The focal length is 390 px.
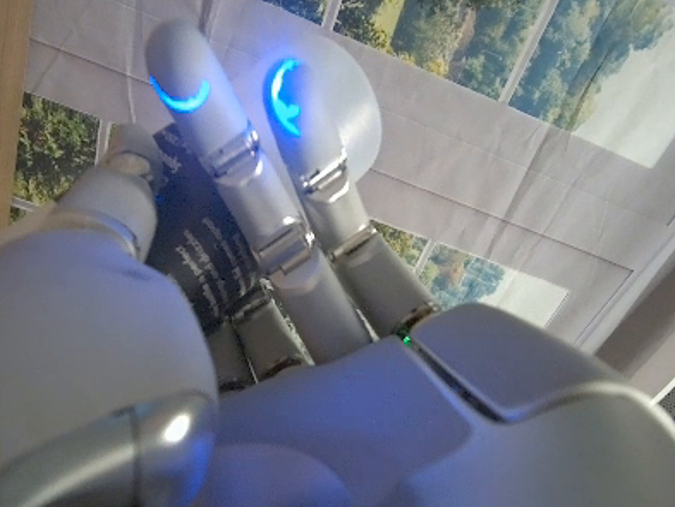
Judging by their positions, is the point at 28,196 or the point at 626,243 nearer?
the point at 28,196

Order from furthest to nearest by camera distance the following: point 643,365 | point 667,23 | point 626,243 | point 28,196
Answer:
point 643,365
point 626,243
point 667,23
point 28,196

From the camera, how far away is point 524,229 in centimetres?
50.1

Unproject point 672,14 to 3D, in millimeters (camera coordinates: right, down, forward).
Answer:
(317, -210, 445)

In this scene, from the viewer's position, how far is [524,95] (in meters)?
0.447

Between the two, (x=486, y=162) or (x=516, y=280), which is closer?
(x=486, y=162)

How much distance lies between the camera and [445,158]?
0.456 m

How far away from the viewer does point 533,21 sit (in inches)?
16.76

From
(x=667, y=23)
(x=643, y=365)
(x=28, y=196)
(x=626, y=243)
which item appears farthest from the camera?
(x=643, y=365)

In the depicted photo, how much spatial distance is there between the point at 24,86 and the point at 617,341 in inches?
30.38

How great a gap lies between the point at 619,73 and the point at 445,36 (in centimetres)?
18.4

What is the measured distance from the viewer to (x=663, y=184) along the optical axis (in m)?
0.505

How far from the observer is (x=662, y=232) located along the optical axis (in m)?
0.526

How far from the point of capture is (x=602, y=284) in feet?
1.778

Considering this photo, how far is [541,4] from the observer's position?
423 mm

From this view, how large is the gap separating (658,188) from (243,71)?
48.0 cm

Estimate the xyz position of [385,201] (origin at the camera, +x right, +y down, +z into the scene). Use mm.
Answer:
(51, -53, 462)

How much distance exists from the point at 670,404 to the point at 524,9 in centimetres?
119.8

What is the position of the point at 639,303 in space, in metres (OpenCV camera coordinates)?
(0.380, 0.062, 0.559)

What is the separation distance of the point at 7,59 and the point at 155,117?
13.6cm

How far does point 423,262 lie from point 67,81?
1.434 ft

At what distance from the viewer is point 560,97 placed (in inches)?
17.87

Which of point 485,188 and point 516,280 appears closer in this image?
point 485,188
